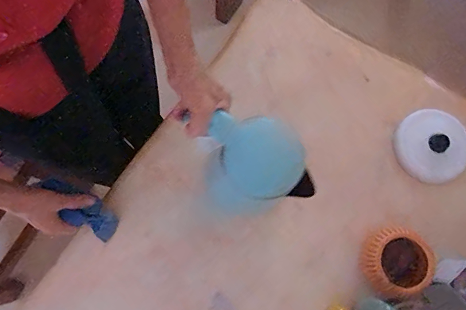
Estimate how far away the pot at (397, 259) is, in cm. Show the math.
Opposite edges: (359, 263), (436, 263)
Physical span ≈ 13.0 cm
Span in pixels = 436 − 359 = 77 px
Focal length ≈ 360 px
Distance from the camera = focal length × physical span ÷ span in pixels = 360 × 13.0 ÷ 77 = 60.8 cm
